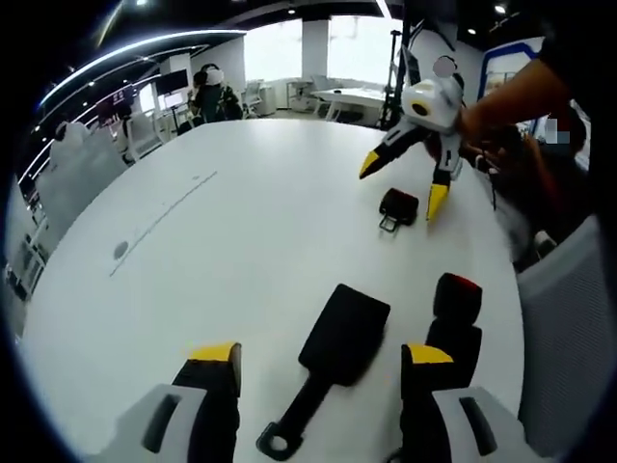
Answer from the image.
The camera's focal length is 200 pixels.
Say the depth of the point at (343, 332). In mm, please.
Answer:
143
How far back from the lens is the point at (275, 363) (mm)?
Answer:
149
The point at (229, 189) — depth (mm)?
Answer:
316
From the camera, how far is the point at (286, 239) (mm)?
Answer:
241
